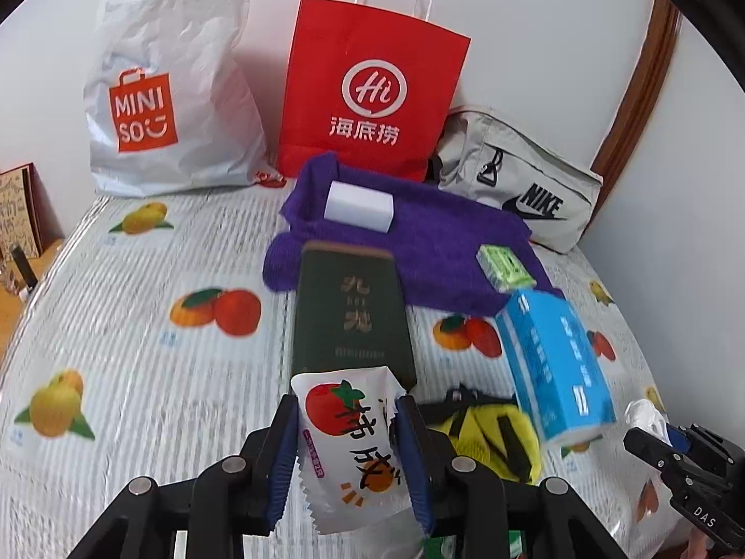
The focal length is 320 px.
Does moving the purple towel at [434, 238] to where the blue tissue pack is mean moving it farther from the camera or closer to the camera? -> closer
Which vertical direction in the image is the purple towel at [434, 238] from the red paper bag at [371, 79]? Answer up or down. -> down
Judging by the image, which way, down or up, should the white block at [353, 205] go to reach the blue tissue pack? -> down
